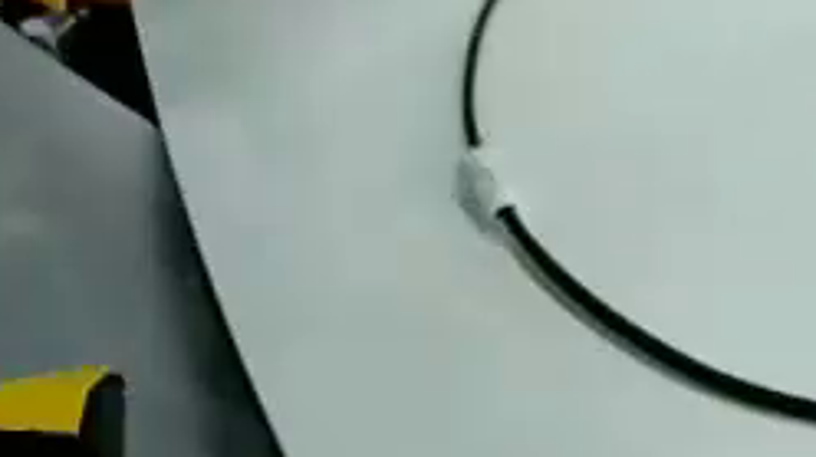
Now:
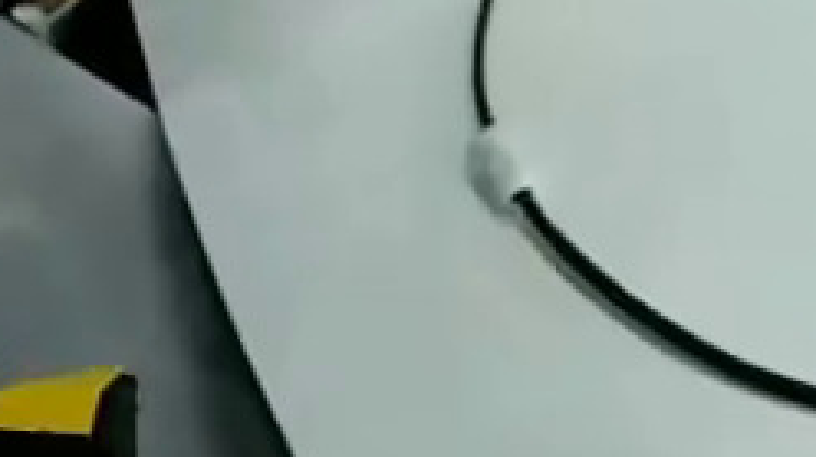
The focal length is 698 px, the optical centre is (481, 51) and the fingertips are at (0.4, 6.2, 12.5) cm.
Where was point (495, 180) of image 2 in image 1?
[481, 197]
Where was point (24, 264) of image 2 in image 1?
[28, 272]
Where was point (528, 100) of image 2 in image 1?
[515, 121]
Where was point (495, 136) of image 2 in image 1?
[481, 155]
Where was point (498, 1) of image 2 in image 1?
[491, 27]
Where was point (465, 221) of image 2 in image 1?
[452, 238]
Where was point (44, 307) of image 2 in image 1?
[46, 315]
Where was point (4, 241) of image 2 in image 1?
[9, 250]
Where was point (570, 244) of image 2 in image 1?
[552, 260]
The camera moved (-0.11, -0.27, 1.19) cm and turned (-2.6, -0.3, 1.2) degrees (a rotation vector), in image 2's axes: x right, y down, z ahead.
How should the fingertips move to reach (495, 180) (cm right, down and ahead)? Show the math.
Match in image 1: (481, 197)
Lens distortion: too large to triangulate
Depth by eye ≈ 27.9 cm
Right of the camera = (x - centre x) × depth / focal length = (495 - 481) × 27.9 / 698 = 0.6 cm
Down from the camera = (y - centre y) × depth / focal length = (180 - 51) × 27.9 / 698 = 5.2 cm
From the fingertips = (right, down, depth) - fingertips = (0.6, 5.2, 27.9) - (0.4, 6.2, 12.5) = (0.2, -1.0, 15.4) cm
Would closing now pinch that exact spot? no
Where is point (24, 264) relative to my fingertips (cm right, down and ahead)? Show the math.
Match in image 1: (28, 272)
Lens distortion: too large to triangulate
Depth by eye ≈ 23.7 cm
Right of the camera ≈ -19.2 cm
Down from the camera ≈ 8.9 cm
From the fingertips = (right, down, depth) - fingertips = (-19.2, 8.9, 23.7) - (0.4, 6.2, 12.5) = (-19.6, 2.7, 11.2) cm
Would closing now pinch that exact spot? no
